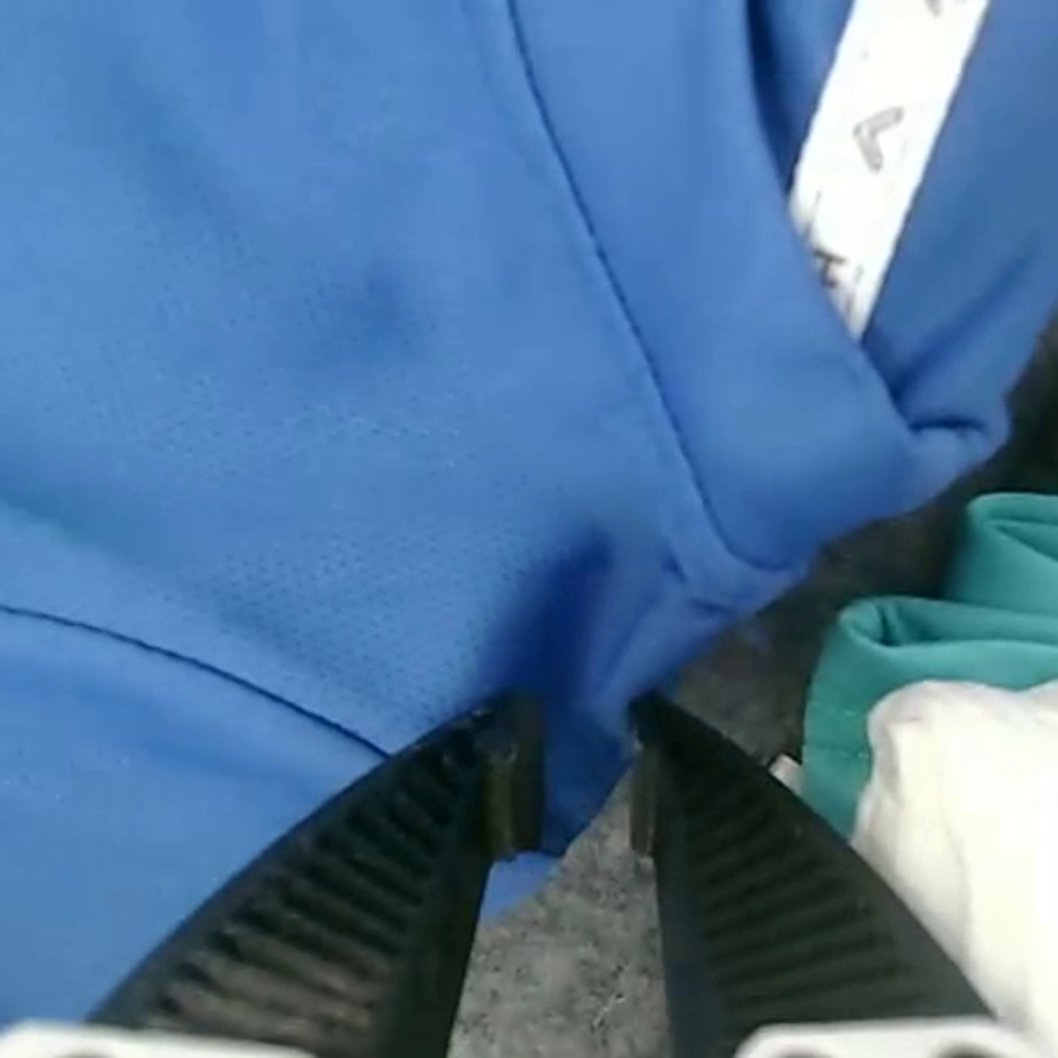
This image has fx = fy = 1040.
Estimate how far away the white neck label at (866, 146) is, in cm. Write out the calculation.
Physical size: about 1.3 cm
Endpoints: (812, 126), (924, 168)
Size in the image = sqrt((924 - 812)^2 + (168 - 126)^2) = 120 px
Distance = focal length * physical size / size in the image = 1040 * 1.3 / 120 = 11.3 cm
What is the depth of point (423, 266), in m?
0.12
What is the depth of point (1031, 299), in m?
0.12
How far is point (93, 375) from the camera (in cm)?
12.1
